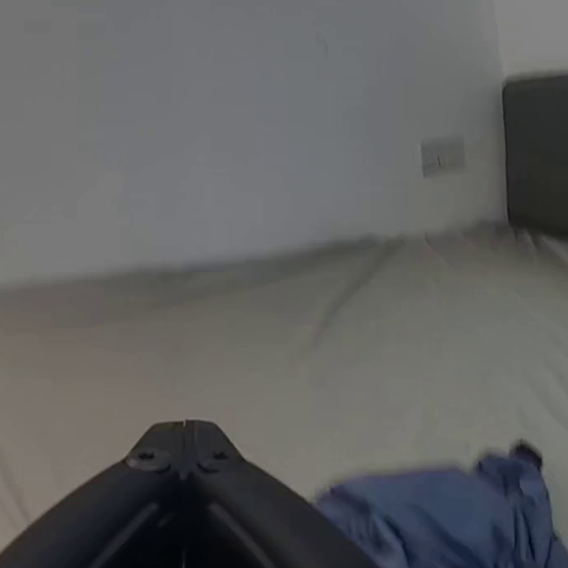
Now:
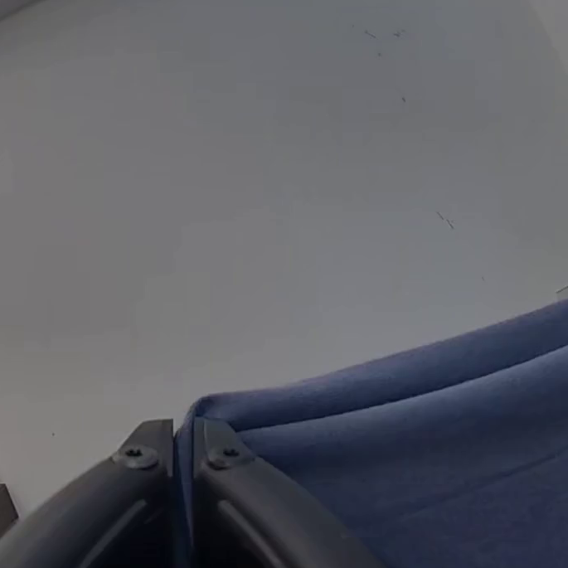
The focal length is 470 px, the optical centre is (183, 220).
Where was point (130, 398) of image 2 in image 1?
out of view
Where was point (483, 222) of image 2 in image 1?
[358, 58]
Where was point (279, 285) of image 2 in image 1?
[143, 66]
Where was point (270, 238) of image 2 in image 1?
[145, 21]
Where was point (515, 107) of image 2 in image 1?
out of view
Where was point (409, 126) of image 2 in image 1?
out of view
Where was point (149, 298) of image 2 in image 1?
[19, 61]
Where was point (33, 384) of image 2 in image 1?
out of view
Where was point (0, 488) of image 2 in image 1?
out of view
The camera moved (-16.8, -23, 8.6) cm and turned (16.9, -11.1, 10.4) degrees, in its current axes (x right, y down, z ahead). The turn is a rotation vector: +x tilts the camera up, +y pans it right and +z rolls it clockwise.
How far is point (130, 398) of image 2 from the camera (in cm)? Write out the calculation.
In image 1: out of view, so can't triangulate
Estimated depth ≈ 136.5 cm
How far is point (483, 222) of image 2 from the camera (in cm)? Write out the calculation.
In image 1: (358, 58)
Lens distortion: too large to triangulate
Estimated depth ≈ 124.4 cm
